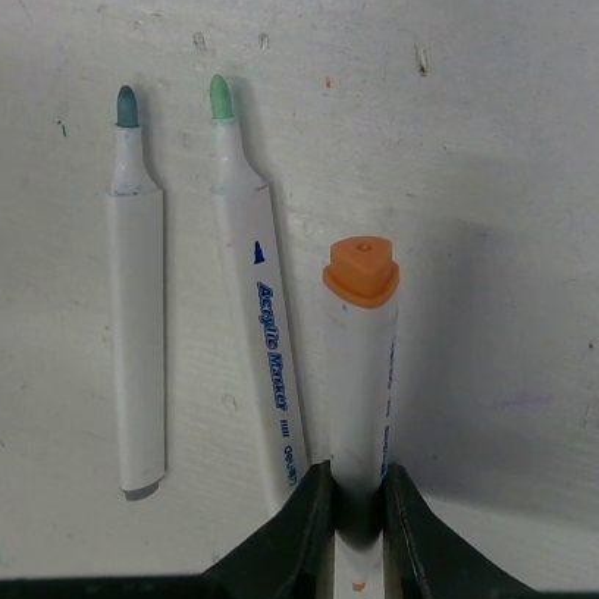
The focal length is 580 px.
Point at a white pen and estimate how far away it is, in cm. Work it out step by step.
Location: (135, 200)
Opposite edges: (112, 293), (163, 291)
Span in the image = sqrt((163 - 112)^2 + (293 - 291)^2) = 51 px
True span: about 1.1 cm
Distance from the camera = focal length * true span / span in the image = 580 * 1.1 / 51 = 12.5 cm
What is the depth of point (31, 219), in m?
0.14
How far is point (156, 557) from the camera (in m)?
0.20
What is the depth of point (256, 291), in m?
0.12
